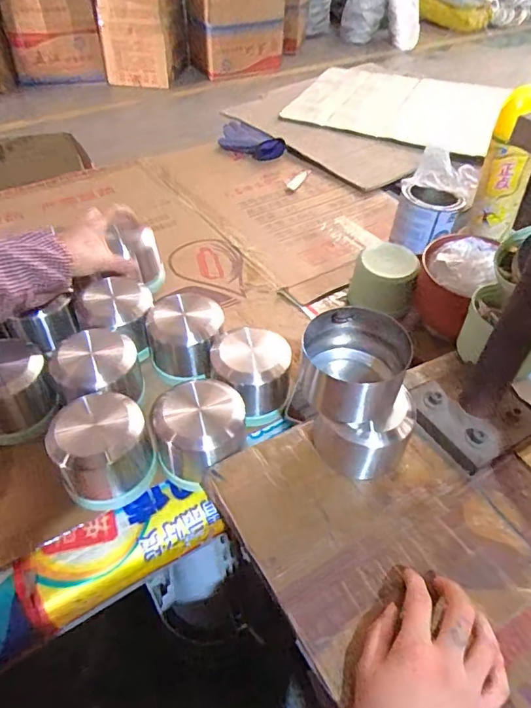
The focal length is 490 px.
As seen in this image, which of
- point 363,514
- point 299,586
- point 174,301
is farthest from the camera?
point 174,301

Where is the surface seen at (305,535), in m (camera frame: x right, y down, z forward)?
(0.039, 0.178, 0.482)

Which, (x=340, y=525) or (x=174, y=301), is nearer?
(x=340, y=525)

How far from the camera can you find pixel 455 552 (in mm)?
477

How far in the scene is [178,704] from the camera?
946 mm

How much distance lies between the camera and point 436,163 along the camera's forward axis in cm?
78.7

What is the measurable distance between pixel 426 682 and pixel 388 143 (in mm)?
1048

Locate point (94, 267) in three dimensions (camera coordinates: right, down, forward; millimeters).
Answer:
(-224, -113, 643)

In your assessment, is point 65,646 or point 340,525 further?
point 65,646

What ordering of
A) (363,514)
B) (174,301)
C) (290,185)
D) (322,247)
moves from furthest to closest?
(290,185) → (322,247) → (174,301) → (363,514)

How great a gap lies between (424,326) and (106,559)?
0.554m

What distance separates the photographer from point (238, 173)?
103.6 cm

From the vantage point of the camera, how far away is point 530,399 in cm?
59.9

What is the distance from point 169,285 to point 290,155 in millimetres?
491

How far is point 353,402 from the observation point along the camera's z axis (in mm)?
463

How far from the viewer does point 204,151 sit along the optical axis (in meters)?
1.075

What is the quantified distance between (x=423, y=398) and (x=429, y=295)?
226 mm

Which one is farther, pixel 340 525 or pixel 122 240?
pixel 122 240

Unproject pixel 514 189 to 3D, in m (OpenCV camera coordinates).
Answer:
(0.352, -0.233, 0.694)

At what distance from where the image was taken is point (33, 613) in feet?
1.509

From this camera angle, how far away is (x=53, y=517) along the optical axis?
519 mm

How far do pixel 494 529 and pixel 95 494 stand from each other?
414 mm

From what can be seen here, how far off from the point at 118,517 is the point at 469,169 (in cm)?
74.0
